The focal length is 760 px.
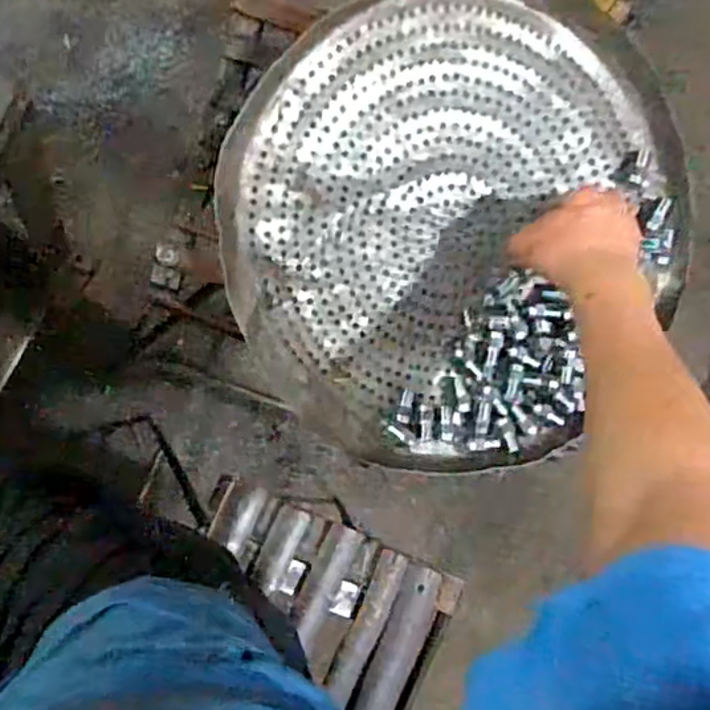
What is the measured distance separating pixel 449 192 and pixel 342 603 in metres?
0.37

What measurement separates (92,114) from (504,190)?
0.34 meters

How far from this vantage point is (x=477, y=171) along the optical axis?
27.06 inches

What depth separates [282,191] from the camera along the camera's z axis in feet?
2.07

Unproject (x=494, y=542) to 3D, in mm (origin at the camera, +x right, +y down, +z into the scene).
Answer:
(132, 184, 740)

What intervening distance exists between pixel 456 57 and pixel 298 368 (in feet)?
0.93

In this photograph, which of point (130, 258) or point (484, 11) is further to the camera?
point (484, 11)

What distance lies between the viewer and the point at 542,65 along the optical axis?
703 millimetres

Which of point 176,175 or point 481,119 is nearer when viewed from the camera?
point 176,175

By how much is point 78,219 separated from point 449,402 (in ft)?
1.09

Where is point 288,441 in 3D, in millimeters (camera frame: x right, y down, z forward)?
(-62, 79, 672)

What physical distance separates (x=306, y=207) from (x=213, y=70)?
12.6 centimetres

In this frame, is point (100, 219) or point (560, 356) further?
point (560, 356)

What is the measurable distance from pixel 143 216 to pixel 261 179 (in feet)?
0.32

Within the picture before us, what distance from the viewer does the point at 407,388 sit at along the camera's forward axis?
0.65 meters

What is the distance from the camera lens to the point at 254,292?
1.987 feet

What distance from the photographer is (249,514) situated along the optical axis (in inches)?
25.79

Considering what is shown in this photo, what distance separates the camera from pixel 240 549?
0.65 m

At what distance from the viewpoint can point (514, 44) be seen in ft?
2.28

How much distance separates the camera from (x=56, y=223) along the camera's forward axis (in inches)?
22.16

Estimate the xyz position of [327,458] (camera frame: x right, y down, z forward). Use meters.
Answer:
(-0.027, 0.095, 0.677)
